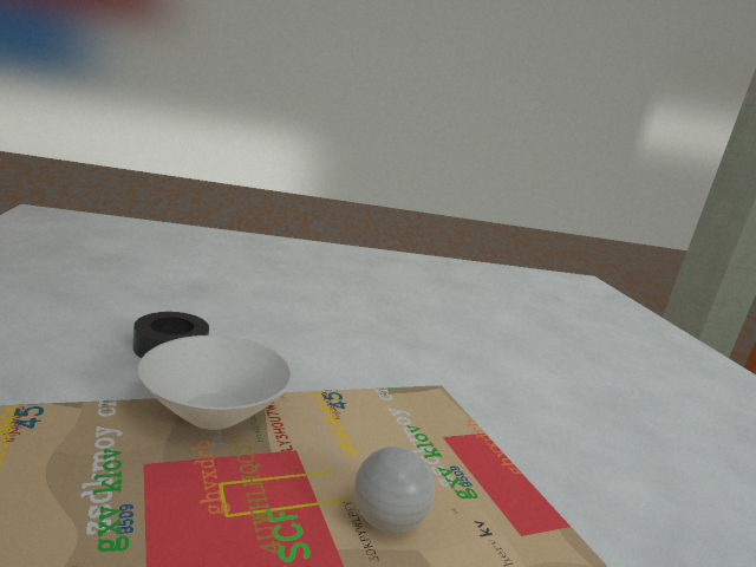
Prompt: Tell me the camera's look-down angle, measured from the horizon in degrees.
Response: 18 degrees

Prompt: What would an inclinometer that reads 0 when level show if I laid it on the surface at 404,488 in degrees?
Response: 50 degrees

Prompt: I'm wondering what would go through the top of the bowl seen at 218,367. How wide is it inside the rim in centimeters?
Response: 9 cm

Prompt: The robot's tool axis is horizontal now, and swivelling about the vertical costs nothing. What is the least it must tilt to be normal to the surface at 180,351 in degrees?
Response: 36 degrees

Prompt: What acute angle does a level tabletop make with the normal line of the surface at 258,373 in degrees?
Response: 42 degrees

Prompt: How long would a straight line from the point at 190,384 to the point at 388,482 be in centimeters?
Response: 17 cm

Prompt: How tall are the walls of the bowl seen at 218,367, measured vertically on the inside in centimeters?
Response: 3 cm

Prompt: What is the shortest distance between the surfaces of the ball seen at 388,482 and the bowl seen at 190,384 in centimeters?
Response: 7 cm

